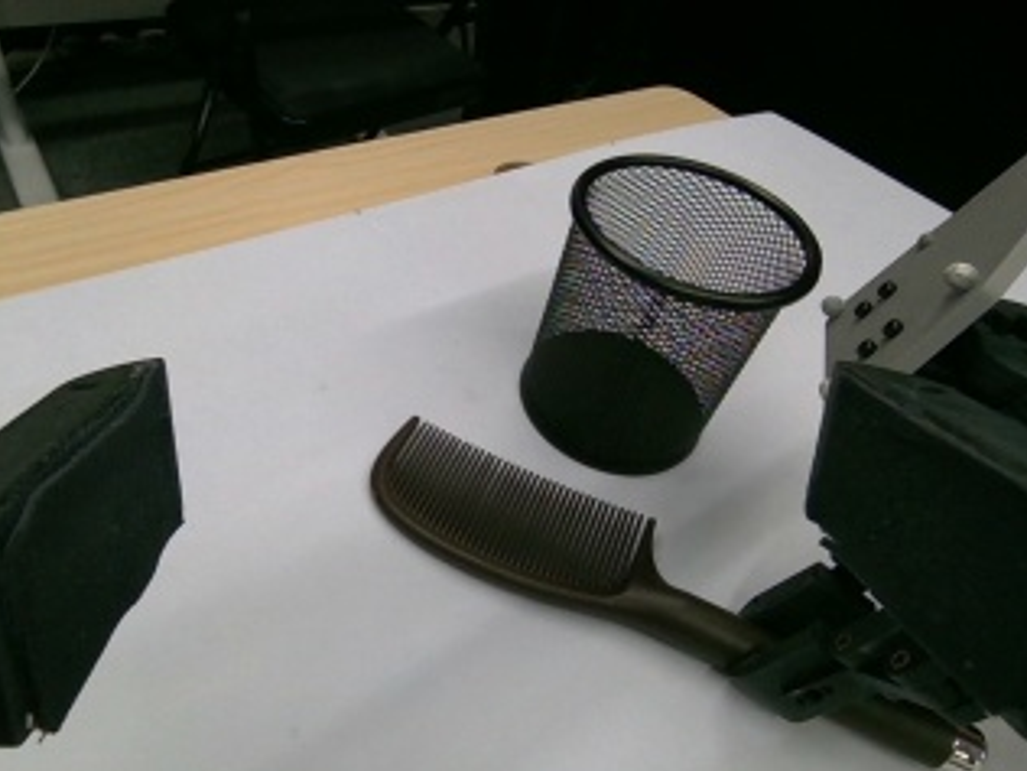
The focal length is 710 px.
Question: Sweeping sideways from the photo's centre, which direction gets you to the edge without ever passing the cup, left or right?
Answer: Left.

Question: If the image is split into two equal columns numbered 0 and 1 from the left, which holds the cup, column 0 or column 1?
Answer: Column 1.

